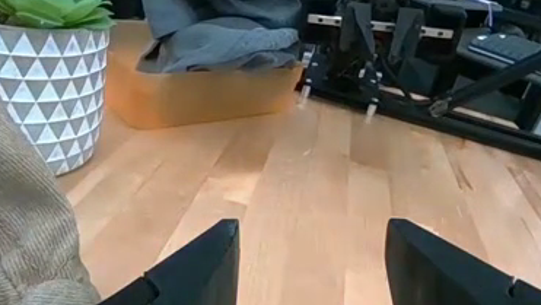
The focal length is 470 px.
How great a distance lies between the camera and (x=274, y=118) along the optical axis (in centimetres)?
65.0

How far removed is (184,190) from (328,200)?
148 mm

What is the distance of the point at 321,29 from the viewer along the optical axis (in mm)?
573

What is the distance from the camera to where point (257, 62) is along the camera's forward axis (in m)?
0.557

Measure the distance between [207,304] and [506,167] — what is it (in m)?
0.718

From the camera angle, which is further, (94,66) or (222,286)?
(94,66)

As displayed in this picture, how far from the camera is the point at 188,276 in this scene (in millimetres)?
74

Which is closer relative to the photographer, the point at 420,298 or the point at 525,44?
the point at 420,298

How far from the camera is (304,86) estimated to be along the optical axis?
2.479 feet

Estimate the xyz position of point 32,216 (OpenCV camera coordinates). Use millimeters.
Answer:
(-65, 17, 128)

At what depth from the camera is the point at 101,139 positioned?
487mm

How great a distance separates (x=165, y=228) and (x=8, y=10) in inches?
7.71

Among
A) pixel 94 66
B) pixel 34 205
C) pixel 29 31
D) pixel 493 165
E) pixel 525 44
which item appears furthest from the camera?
pixel 525 44

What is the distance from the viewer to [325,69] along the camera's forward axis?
31.26 inches

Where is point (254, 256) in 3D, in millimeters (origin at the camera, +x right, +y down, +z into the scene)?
(-13, 83, 380)

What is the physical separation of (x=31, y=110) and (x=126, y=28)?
328 mm

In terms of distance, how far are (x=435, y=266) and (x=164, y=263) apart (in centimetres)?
4.6

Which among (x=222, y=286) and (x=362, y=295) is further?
(x=362, y=295)

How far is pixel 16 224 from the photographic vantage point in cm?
12.5

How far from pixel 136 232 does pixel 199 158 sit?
14.4 cm

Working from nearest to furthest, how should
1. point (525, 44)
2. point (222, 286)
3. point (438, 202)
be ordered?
point (222, 286), point (438, 202), point (525, 44)

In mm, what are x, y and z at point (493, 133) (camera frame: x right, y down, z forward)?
(365, -31, 768)

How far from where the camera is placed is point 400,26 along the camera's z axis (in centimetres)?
53.5
